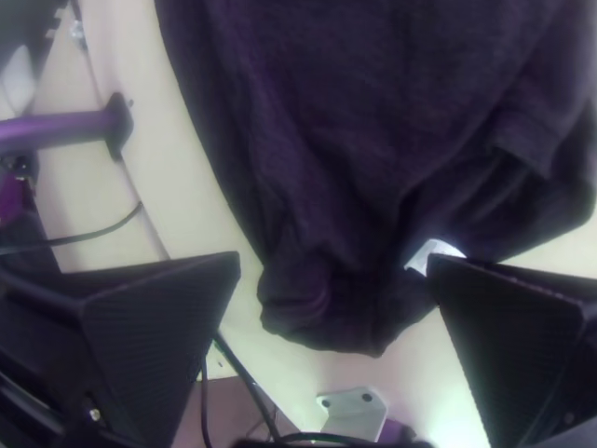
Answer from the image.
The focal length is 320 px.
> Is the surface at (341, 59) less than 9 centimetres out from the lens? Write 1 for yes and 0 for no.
0
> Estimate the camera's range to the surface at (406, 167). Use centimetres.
Somewhere near 12.9 centimetres.
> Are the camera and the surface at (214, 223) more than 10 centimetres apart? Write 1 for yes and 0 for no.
1
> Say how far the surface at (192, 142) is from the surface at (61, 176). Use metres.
Around 0.309 metres, point to point.
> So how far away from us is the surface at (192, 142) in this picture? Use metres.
Around 0.215 metres.
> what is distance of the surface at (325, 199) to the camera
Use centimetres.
About 14.4 centimetres.
